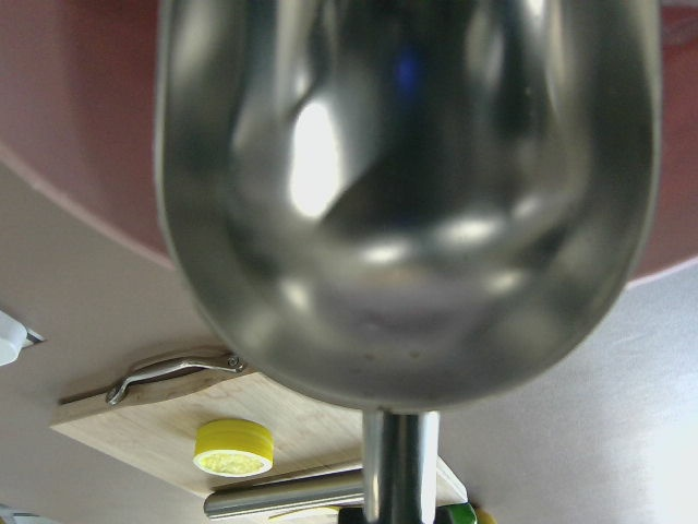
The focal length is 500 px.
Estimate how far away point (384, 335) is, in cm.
9.4
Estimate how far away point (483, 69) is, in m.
0.09
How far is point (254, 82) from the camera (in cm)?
9.1
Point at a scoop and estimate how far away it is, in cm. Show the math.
Location: (408, 188)
Edge pixels: (166, 228), (646, 228)
Size in pixels = 646 - 166 = 480 px
Actual size ~ 8.9 cm
Distance = focal length * actual size / size in pixels = 500 * 8.9 / 480 = 9.3 cm
